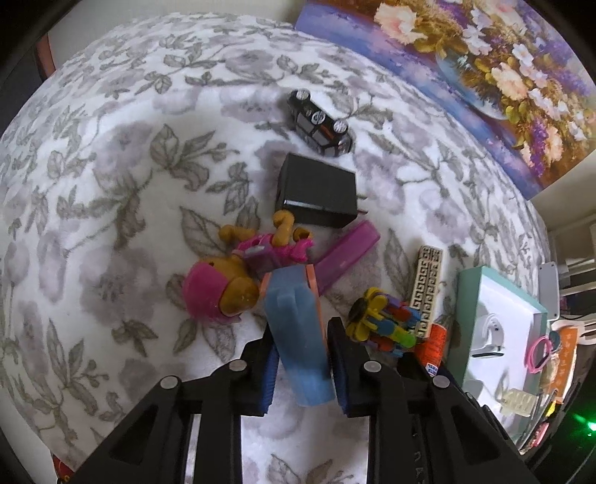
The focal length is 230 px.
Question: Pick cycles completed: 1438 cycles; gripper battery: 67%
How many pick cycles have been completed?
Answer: 1438 pick cycles have been completed.

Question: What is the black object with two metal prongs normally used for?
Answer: It plugs into a wall socket to supply power to a device.

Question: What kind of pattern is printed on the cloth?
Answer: Grey flowers and leaves

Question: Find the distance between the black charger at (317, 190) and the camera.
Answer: 13.8 cm

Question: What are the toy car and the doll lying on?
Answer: A cloth-covered surface

